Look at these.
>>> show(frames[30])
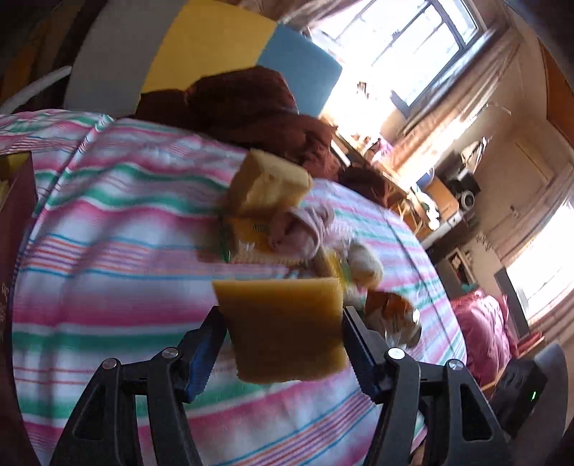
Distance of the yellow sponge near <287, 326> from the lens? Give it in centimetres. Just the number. 9.9
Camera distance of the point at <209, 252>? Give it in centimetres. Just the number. 20.1
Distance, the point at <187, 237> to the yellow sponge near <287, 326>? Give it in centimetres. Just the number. 14.2
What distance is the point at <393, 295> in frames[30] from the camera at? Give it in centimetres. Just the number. 24.1
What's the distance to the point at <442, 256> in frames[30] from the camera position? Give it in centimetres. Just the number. 217.7
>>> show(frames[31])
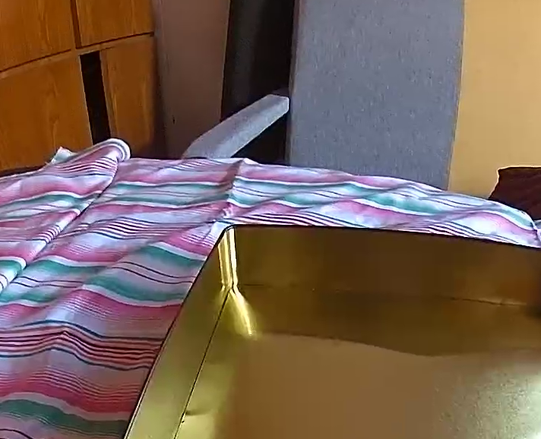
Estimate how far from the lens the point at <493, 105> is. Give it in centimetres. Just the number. 93.1
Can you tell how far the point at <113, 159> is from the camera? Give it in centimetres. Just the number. 61.9
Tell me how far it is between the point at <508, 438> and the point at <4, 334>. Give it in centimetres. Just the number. 35.2
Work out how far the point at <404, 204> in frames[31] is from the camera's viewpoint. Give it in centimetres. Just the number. 47.6
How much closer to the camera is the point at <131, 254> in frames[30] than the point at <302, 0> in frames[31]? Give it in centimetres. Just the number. 88.9
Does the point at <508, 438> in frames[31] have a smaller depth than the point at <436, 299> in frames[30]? yes
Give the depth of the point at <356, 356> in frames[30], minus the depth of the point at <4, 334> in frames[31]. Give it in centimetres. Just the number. -22.3
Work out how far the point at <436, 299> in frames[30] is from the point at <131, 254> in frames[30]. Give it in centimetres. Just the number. 62.6
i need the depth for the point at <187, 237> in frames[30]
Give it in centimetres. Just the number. 19.5
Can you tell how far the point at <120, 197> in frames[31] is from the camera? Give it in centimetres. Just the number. 52.7
